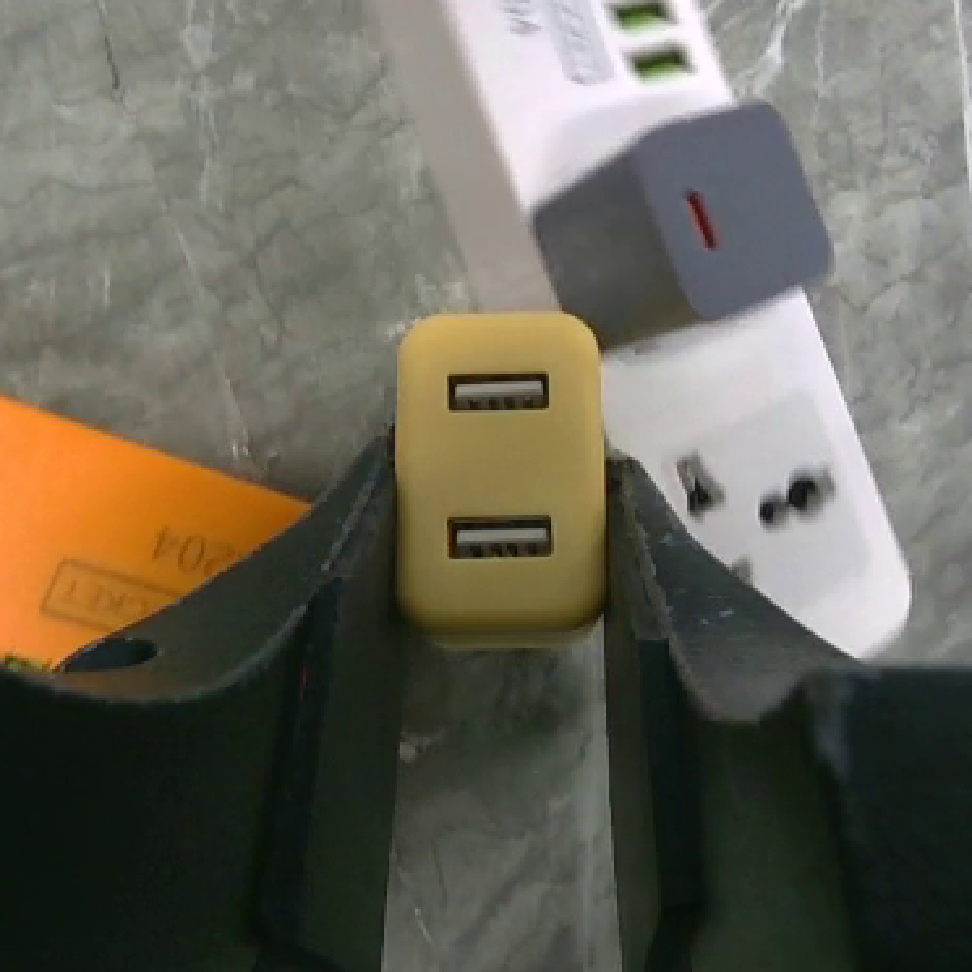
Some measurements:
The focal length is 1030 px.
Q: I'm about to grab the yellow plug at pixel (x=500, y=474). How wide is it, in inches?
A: 1.0 inches
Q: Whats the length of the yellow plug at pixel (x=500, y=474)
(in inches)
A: 1.6 inches
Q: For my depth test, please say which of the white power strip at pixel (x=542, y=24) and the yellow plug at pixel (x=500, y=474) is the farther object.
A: the white power strip
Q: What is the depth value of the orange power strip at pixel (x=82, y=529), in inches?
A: 5.2 inches
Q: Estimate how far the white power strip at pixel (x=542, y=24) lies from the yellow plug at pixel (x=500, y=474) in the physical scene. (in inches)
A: 3.5 inches
